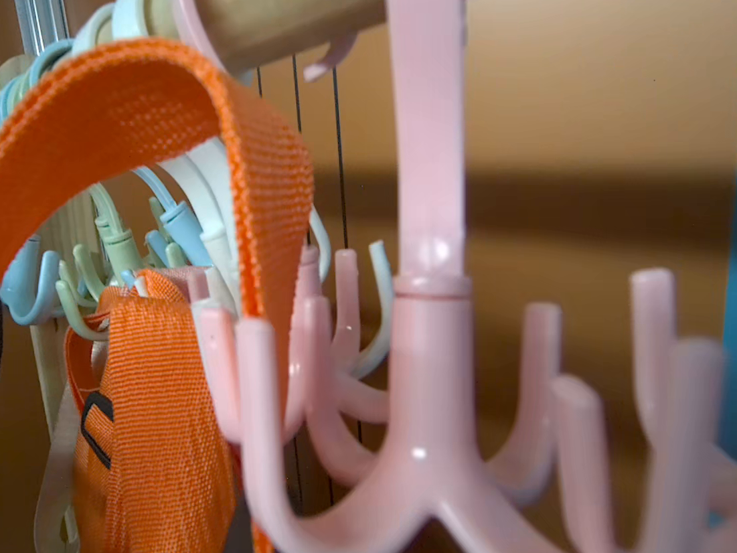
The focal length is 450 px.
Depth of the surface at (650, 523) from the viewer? around 8.5 centimetres
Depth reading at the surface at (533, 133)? around 27.2 centimetres
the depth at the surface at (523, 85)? around 26.8 centimetres
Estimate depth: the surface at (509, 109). around 27.5 centimetres
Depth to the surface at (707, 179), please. around 24.3 centimetres
